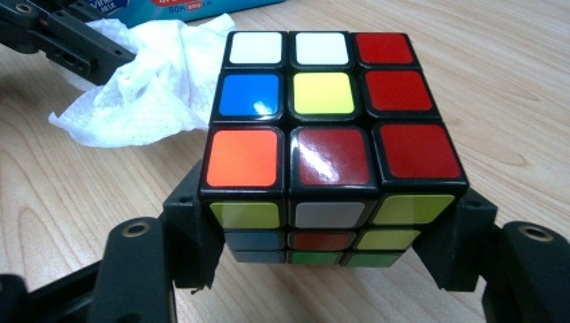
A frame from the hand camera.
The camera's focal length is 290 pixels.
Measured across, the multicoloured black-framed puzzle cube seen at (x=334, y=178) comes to 0.050 meters.
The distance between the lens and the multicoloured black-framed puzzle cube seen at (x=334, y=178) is 0.055 meters.
